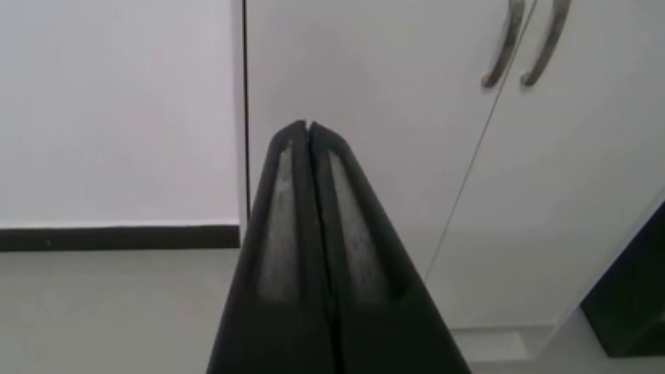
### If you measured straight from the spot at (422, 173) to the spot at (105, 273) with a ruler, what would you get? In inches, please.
27.4 inches

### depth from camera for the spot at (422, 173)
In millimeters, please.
574 millimeters

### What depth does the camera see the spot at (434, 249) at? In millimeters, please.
688 millimeters

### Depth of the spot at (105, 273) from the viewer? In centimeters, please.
98.5 centimeters

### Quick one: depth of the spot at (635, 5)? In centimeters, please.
45.7 centimeters

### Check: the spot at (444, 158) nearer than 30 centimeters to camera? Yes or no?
no

